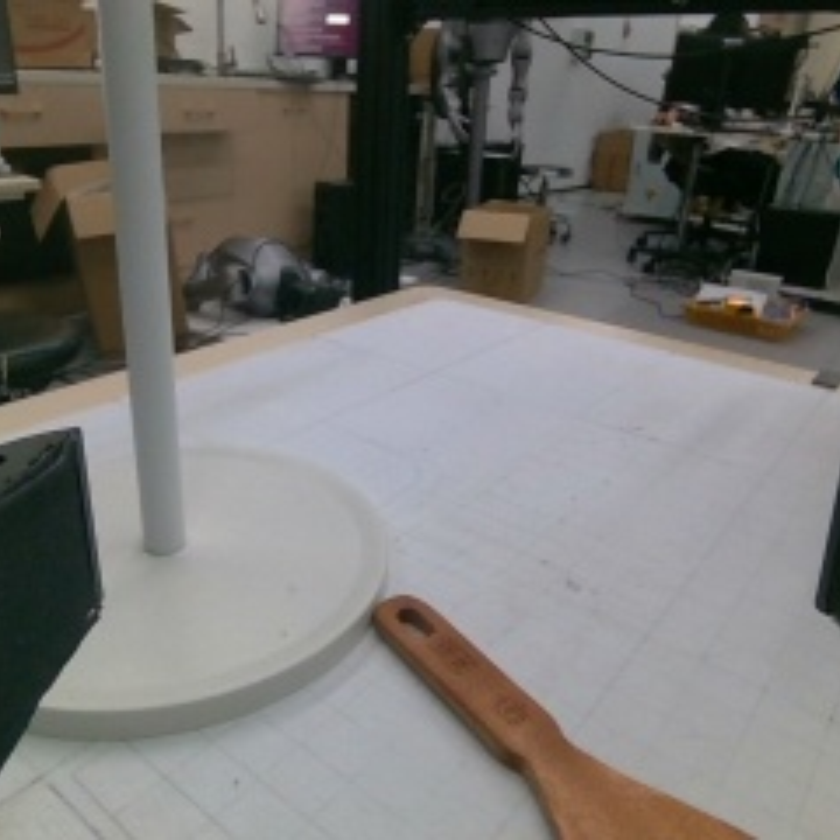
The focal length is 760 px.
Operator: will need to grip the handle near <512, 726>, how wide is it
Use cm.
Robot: 2.5 centimetres wide.
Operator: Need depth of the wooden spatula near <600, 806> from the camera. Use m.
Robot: It's about 0.237 metres away.
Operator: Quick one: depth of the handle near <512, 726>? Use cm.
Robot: About 26.4 centimetres.
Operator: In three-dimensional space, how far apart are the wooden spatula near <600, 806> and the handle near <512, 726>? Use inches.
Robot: Approximately 1.5 inches.
